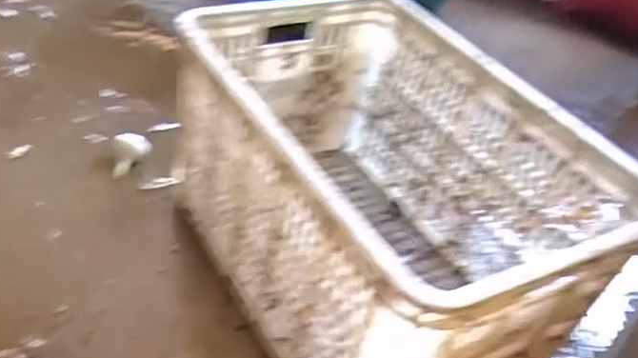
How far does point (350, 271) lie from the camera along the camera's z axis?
600 millimetres

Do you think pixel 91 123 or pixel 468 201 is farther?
pixel 91 123

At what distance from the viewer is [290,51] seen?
0.940 metres

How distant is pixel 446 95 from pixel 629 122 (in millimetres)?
573

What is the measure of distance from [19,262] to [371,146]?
0.586 meters

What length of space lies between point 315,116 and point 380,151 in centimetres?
12.2

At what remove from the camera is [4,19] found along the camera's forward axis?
131.7cm

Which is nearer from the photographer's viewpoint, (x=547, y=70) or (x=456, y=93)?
(x=456, y=93)

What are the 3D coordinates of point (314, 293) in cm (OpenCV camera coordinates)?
(-0.5, 12.1, 65.9)

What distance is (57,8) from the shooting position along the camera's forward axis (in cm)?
137.1

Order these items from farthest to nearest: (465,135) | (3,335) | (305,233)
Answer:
(465,135) > (3,335) > (305,233)

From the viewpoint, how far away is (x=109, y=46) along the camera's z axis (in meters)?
1.427

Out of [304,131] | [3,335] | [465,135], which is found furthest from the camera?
[304,131]

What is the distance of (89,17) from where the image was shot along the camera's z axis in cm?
140.9

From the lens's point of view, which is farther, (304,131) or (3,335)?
(304,131)

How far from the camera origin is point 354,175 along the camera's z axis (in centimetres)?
109.8

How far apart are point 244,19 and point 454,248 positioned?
44.8cm

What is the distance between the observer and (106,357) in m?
0.755

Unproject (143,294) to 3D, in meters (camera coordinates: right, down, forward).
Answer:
(-0.234, 0.154, 0.808)

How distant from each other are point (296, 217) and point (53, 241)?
0.407 m

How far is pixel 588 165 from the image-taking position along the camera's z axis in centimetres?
76.3

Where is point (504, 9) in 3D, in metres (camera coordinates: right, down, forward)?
(0.445, -0.412, 1.632)

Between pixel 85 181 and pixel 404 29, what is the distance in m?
0.545
